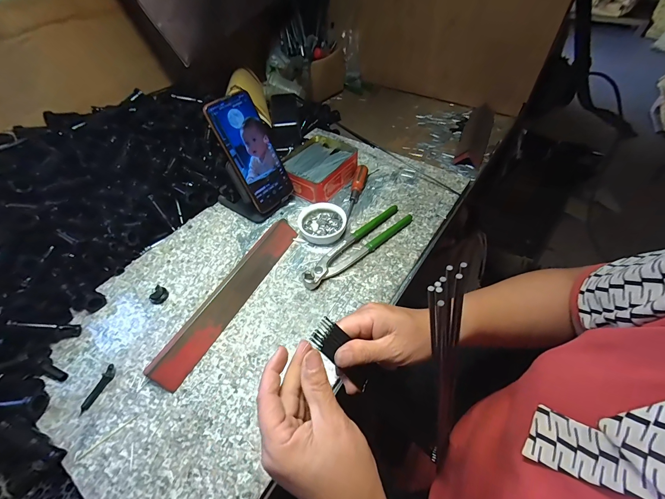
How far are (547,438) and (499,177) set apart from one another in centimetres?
154.8

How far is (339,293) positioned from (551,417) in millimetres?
247

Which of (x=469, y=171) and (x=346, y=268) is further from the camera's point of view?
(x=469, y=171)

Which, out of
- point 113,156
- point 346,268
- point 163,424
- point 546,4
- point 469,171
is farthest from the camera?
point 546,4

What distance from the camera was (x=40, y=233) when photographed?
0.427m

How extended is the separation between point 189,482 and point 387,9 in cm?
107.9

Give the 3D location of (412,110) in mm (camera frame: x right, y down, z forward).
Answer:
(207, -361, 793)

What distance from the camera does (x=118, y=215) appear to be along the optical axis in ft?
1.598

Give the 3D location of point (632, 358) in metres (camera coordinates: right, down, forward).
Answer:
(0.207, 0.075, 0.210)

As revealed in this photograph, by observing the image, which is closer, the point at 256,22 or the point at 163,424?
the point at 163,424

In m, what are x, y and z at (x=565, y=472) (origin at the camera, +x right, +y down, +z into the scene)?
(0.160, 0.153, 0.209)

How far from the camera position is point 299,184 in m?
0.516

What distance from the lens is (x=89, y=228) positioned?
1.482 feet

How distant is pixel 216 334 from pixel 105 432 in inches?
5.47

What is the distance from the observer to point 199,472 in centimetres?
29.0

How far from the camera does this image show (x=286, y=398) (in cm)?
24.3

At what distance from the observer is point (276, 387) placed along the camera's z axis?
0.235m

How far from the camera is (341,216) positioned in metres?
0.473

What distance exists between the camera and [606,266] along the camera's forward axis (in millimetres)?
309

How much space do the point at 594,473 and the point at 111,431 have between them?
41.5 centimetres

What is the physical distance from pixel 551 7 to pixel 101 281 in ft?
3.501

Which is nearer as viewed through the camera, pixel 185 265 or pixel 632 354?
pixel 632 354

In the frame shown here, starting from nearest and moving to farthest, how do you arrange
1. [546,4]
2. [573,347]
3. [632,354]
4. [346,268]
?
[632,354] → [573,347] → [346,268] → [546,4]
